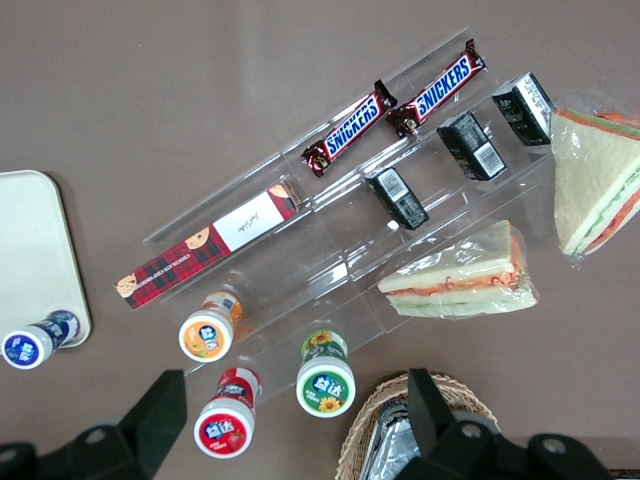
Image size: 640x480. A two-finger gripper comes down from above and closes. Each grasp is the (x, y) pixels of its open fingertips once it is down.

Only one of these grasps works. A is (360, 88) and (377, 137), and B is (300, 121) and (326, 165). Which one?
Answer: A

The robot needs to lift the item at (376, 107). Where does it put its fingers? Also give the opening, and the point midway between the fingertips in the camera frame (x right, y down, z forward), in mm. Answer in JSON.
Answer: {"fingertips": [[360, 96], [383, 132]], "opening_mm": 55, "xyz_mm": [63, -166, 506]}

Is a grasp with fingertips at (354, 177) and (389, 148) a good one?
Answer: No

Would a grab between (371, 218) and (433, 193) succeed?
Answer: Yes

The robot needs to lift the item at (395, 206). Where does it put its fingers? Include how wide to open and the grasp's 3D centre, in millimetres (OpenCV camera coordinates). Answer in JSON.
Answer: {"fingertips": [[377, 209], [414, 183]], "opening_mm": 50, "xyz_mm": [81, -50, 436]}

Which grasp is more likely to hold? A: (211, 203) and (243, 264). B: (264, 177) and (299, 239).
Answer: A

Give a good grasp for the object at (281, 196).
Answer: [[209, 211], [239, 261]]

